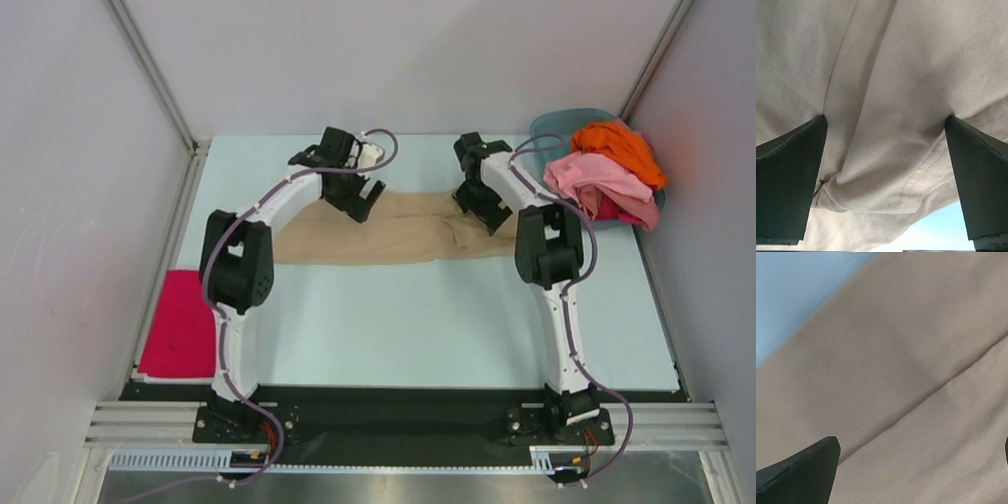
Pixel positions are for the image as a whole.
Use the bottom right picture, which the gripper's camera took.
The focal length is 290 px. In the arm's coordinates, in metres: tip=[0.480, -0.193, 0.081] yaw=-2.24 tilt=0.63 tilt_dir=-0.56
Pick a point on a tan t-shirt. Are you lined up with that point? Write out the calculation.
Tan t-shirt: pixel (944, 340)
Where the gripper would land, going straight down: (928, 411)
Offset right in the picture ≈ 0.012 m
Offset up in the picture ≈ 0.050 m
Picture right, in the arm's axes = (cos(yaw), sin(yaw)) = (cos(-2.24), sin(-2.24)) = (-0.620, -0.784)
Picture up, in the arm's axes = (-sin(yaw), cos(yaw)) = (0.784, -0.620)
Move = offset right × picture right + offset up × picture up = 0.012 × (-0.620, -0.784) + 0.050 × (0.784, -0.620) = (0.032, -0.040) m
Target = tip + move = (0.480, -0.193) + (0.032, -0.040) = (0.512, -0.233) m
Distance to move = √(0.032² + (-0.040)²) = 0.051 m
Lined up (within 0.02 m)? 0.051 ≥ 0.02, so no
